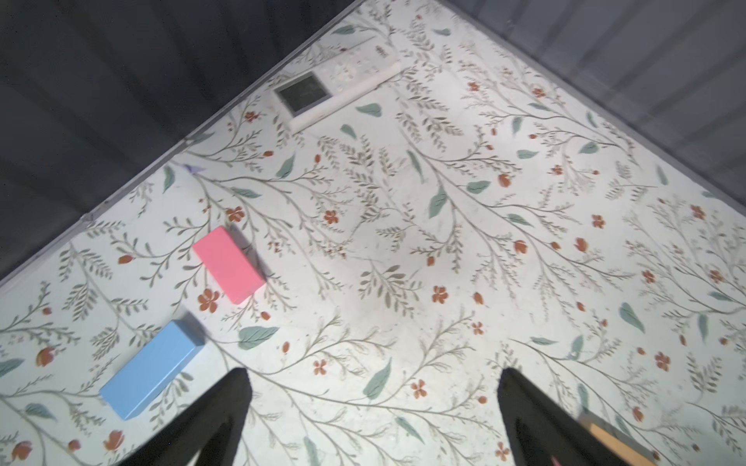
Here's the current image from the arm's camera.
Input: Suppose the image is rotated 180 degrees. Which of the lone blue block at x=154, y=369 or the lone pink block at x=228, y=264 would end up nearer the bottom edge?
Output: The lone pink block
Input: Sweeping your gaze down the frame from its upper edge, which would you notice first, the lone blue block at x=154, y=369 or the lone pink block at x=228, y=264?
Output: The lone pink block
